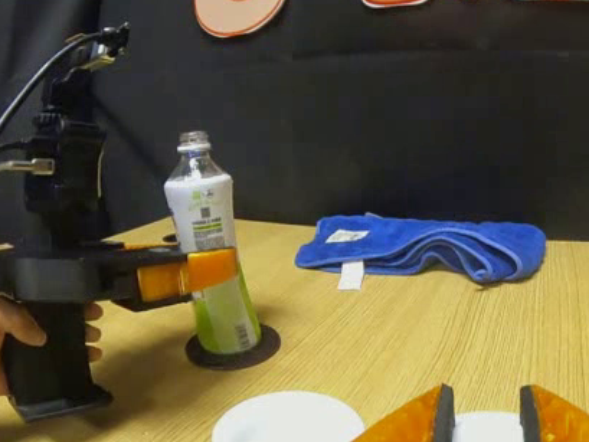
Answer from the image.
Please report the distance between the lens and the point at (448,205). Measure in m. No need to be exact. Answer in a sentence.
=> Along the camera's viewing axis, the point at (448,205) is 0.67 m out.
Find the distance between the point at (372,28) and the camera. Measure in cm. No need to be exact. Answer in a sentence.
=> In this image, the depth of the point at (372,28) is roughly 64 cm.
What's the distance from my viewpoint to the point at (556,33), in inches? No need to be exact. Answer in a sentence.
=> The camera sees the point at (556,33) at a depth of 19 in.
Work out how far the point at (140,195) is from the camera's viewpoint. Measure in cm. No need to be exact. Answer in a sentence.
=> Along the camera's viewing axis, the point at (140,195) is 110 cm out.
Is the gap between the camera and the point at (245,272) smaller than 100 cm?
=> Yes
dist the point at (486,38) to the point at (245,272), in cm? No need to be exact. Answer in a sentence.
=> Between the point at (486,38) and the point at (245,272), the distance is 51 cm.
